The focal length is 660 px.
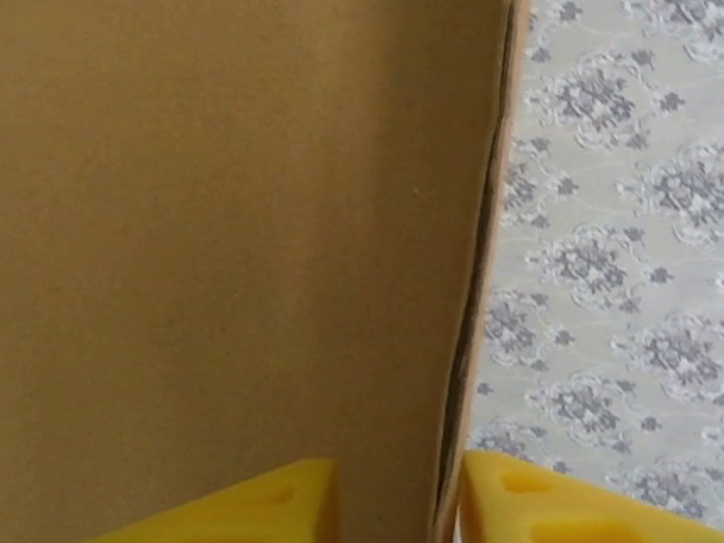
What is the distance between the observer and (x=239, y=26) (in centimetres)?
13.0

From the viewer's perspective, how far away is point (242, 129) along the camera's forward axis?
132 millimetres

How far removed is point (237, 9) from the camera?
0.130 m

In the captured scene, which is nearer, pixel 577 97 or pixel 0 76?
pixel 0 76

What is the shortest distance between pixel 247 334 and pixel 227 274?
0.013 meters

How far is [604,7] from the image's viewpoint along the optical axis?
1.313 ft

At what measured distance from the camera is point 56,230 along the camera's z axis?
0.474 ft

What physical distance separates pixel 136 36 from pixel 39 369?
0.075 meters

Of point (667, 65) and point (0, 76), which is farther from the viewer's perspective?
point (667, 65)

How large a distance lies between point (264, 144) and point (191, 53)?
0.080 feet

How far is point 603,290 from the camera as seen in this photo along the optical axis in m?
0.464

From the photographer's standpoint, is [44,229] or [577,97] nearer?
[44,229]

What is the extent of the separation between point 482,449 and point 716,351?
0.695 ft

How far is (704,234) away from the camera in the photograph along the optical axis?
416 mm

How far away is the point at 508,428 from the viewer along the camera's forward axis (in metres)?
0.546

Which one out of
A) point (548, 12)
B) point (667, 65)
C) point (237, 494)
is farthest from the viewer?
point (548, 12)

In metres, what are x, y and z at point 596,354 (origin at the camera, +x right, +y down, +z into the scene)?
(0.173, 0.061, 0.483)

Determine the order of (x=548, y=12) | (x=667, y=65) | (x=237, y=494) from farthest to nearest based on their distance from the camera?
(x=548, y=12), (x=667, y=65), (x=237, y=494)

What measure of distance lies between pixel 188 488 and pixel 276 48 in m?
0.092

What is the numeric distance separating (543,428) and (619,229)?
0.179 m

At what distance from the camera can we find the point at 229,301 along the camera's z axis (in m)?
0.136

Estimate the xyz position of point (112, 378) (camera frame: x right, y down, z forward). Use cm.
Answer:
(-5.3, 2.3, 14.5)

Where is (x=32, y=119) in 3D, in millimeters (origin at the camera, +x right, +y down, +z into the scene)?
(-71, -33, 143)
